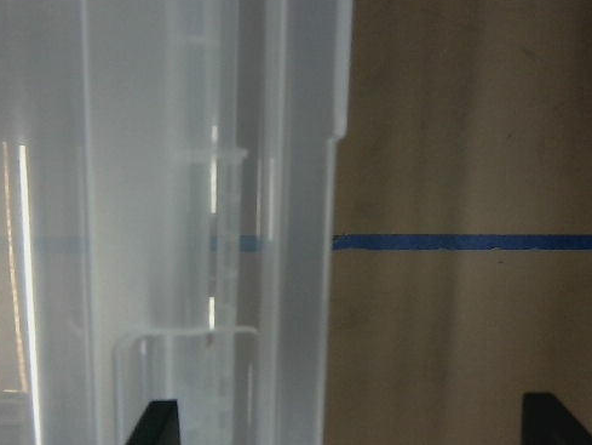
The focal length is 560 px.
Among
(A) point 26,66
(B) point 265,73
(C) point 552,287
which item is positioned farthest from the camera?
(C) point 552,287

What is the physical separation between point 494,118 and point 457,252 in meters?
0.08

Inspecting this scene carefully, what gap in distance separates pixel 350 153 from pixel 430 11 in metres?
0.09

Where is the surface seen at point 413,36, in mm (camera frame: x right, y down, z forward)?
(66, -104, 313)

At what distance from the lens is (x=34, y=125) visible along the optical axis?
286mm

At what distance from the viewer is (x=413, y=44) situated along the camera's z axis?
1.032ft

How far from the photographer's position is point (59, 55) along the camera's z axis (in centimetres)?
28.0

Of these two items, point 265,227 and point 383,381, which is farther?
point 383,381

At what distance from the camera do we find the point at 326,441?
1.212ft

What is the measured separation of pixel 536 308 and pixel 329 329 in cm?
13.4

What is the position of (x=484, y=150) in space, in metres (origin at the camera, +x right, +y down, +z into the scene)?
(0.113, -0.043, 0.333)

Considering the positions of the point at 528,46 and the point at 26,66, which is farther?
the point at 528,46

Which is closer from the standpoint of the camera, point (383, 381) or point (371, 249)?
point (371, 249)

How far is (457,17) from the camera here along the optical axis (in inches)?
12.33

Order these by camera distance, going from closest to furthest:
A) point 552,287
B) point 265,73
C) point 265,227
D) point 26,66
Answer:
point 26,66
point 265,73
point 265,227
point 552,287

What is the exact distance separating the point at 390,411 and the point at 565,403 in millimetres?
121

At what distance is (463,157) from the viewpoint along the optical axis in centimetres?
33.3

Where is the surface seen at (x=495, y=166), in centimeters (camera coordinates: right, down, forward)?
(12.0, -3.4, 33.6)

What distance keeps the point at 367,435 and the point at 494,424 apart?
0.284 feet

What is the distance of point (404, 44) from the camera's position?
0.31 meters

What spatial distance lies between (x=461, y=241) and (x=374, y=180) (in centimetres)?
6.8

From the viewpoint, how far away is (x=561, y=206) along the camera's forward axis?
1.135ft

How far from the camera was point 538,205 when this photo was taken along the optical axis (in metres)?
0.34
